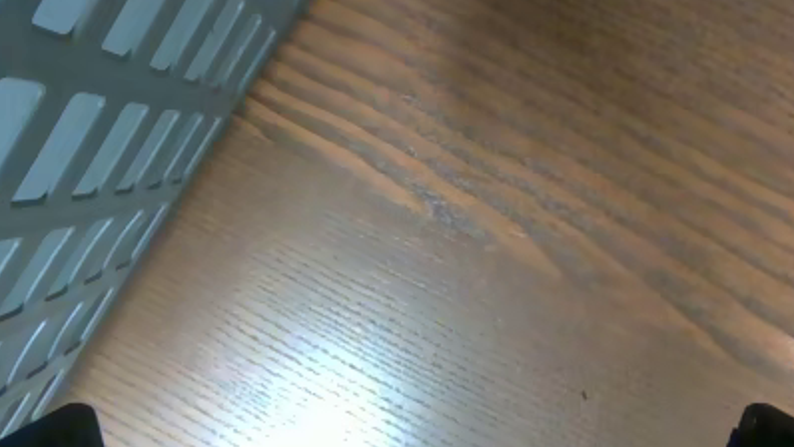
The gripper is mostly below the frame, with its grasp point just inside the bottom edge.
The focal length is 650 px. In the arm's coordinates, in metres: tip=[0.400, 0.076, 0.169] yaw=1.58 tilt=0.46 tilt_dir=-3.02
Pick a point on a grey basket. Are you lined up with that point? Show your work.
Grey basket: pixel (34, 4)
Where the gripper would land: (432, 294)
Offset right in the image ≈ -0.067 m
Offset up in the image ≈ 0.072 m
Image right, in the arm's axes = (cos(yaw), sin(yaw)) = (cos(1.58), sin(1.58)) = (-0.009, 1.000)
Image up, in the arm's axes = (-sin(yaw), cos(yaw)) = (-1.000, -0.009)
Move = offset right · image right + offset up · image up = -0.067 · (-0.009, 1.000) + 0.072 · (-1.000, -0.009) = (-0.071, -0.068) m
Target = tip + move = (0.400, 0.076) + (-0.071, -0.068) = (0.329, 0.008) m
Distance to move = √((-0.071)² + (-0.068)²) = 0.098 m
Lined up (within 0.02 m)? 0.098 ≥ 0.02, so no
